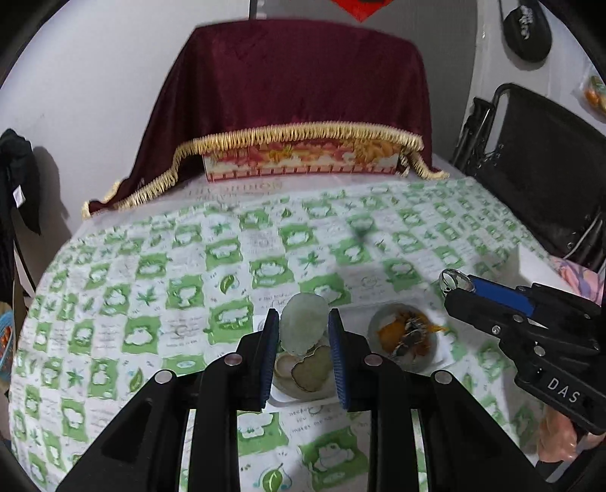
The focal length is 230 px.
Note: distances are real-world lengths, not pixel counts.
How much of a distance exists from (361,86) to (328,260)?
1.063 ft

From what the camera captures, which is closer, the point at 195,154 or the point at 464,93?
the point at 195,154

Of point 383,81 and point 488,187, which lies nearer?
point 383,81

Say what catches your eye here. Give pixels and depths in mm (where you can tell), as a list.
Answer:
- round dish (303, 382): 161 mm
- black folding chair (538, 167)
- green-and-white checked cloth (171, 288): 220 mm
- pale green jade pendant (303, 324): 126 mm

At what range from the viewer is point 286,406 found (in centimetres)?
15.0

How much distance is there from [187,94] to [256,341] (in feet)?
1.320

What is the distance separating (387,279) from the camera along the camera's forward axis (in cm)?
23.9

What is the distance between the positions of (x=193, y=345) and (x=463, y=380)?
25.0cm

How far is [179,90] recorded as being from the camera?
0.267 metres

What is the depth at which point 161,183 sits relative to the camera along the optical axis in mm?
351

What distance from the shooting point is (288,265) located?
0.826ft

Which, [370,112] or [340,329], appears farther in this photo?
[370,112]

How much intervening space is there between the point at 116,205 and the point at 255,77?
352 mm

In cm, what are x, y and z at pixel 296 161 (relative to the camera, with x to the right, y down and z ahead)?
(-1.5, -18.1, 41.7)

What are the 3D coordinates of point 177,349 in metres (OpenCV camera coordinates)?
(-0.111, 0.081, 0.171)

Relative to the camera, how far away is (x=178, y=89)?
266 mm

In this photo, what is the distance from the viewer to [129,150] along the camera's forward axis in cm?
48.6

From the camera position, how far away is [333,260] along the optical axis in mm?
258
